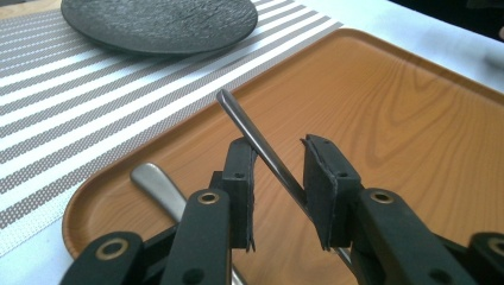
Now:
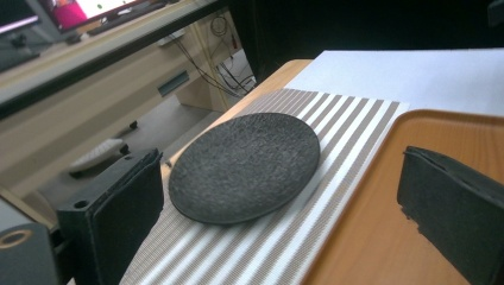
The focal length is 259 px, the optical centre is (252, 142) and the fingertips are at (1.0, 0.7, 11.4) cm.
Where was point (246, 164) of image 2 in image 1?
[176, 4]
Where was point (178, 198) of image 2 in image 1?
[71, 11]
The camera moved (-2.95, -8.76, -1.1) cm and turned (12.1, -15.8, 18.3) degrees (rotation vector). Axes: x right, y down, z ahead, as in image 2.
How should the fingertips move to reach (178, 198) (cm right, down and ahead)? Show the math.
Same point in image 1: (71, 11)
Lens distortion: small
Corrected for the turn = (71, 11) rotated by (-12.1, 15.8, -18.3) degrees = (151, 126)
Disparity in y = 126 - 198 = -72 px
Pixels from centre = 126 - 142 = -16 px
Depth = (focal length · move down - pixels from centre · move ahead) / disparity = (259 · (-8.76) - (-16) · (-1.1)) / (-72) = (-2268.84 - 17.6) / (-72) = -2286.44 / (-72) = 31.8 cm
Right of the camera = (x - centre x) · depth / focal length = (178 - 252) · 31.8 / 259 = -9.1 cm
Down from the camera = (y - centre y) · depth / focal length = (198 - 142) · 31.8 / 259 = 6.9 cm
From the fingertips = (right, down, depth) - fingertips = (-9.1, 6.9, 31.8) - (1.0, 0.7, 11.4) = (-10.1, 6.2, 20.4) cm
If I closed now, would that point be between the fingertips? no
